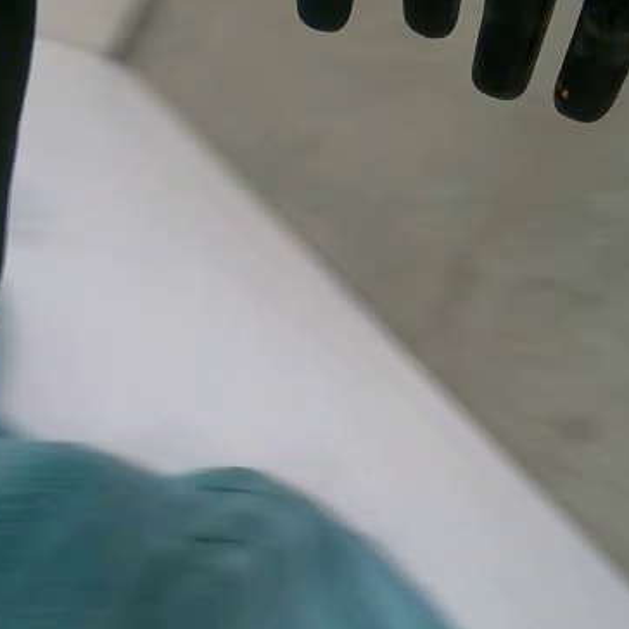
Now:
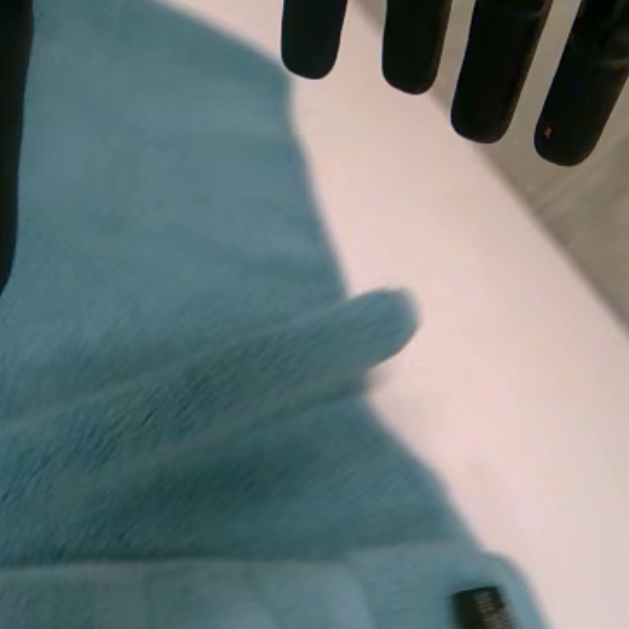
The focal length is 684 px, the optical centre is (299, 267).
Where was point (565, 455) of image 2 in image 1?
[425, 570]
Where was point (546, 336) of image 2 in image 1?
[399, 448]
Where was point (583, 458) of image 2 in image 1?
[443, 571]
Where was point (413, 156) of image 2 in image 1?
[257, 285]
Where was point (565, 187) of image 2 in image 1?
[405, 300]
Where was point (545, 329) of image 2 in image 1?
[397, 441]
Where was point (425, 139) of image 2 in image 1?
[269, 267]
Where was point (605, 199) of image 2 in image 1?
[442, 308]
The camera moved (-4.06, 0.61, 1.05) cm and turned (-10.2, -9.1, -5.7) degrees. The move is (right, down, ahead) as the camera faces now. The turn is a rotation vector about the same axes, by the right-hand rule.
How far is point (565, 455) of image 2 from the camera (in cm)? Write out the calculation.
Same point in image 1: (425, 570)
Lens distortion: small
Corrected for the turn = (425, 570) rotated by (10.2, 9.1, 5.7) degrees = (505, 458)
Disparity in x = 505 - 565 = -60 px
Pixels from centre = 505 - 299 = 206 px
Depth = (focal length * move right - pixels from centre * move ahead) / disparity = (684 * (-4.06) - 206 * 1.05) / (-60) = (-2777.04 - 216.3) / (-60) = -2993.34 / (-60) = 49.9 cm
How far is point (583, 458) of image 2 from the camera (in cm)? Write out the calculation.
Same point in image 1: (443, 571)
Lens distortion: small
Corrected for the turn = (443, 571) rotated by (10.2, 9.1, 5.7) degrees = (523, 462)
Disparity in x = 523 - 583 = -60 px
Pixels from centre = 523 - 299 = 224 px
Depth = (focal length * move right - pixels from centre * move ahead) / disparity = (684 * (-4.06) - 224 * 1.05) / (-60) = (-2777.04 - 235.2) / (-60) = -3012.24 / (-60) = 50.2 cm
